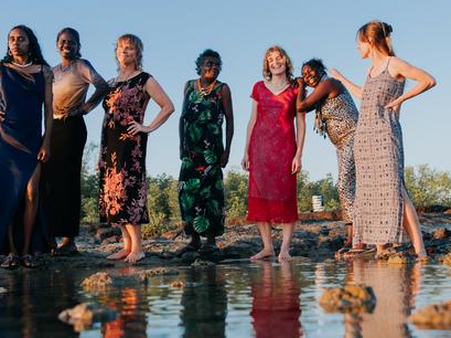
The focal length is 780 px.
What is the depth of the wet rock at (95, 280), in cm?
480.9
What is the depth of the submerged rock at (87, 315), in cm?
322.1
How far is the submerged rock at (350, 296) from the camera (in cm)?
335.4
